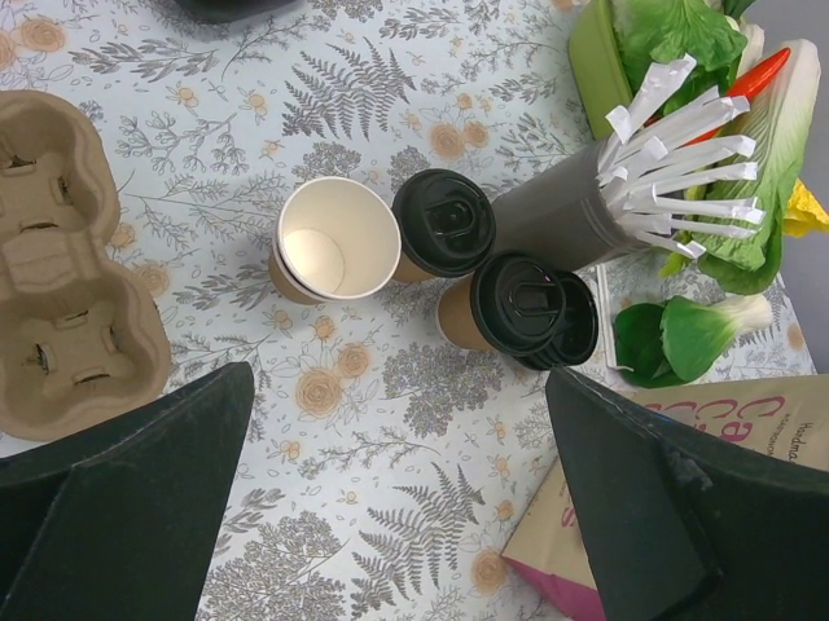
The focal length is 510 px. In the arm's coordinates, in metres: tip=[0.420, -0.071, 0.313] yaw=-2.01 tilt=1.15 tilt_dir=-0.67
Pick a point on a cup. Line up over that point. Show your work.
Cup: pixel (444, 214)
Spot straight below the gripper: (244, 407)
Offset right in the image ≈ 0.123 m
Offset up in the image ≈ 0.145 m
Image right, in the arm's axes = (cos(yaw), sin(yaw)) = (cos(-2.01), sin(-2.01)) = (-0.425, -0.905)
Image up, in the arm's axes = (-sin(yaw), cos(yaw)) = (0.905, -0.425)
Move = offset right × image right + offset up × image up = 0.123 × (-0.425, -0.905) + 0.145 × (0.905, -0.425) = (0.079, -0.173) m
Goal = tip + move = (0.420, -0.071) + (0.079, -0.173) = (0.499, -0.244) m
Distance to move = √(0.079² + (-0.173)²) = 0.190 m
Lined up before the move (within 0.02 m)? 0.190 ≥ 0.02, so no
